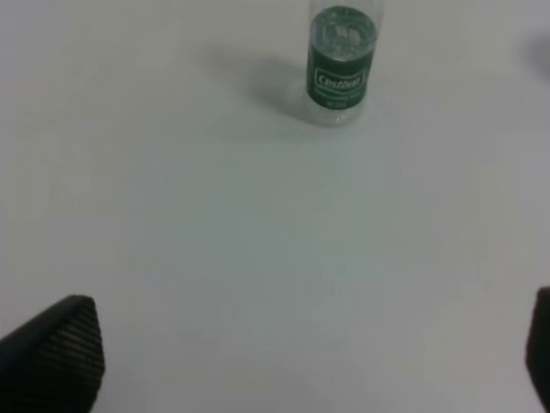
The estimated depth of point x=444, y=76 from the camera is 19.4 inches.
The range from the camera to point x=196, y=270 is 15.2 inches.
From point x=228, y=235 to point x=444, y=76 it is 10.2 inches.
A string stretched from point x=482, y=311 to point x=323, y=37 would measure 9.1 inches.
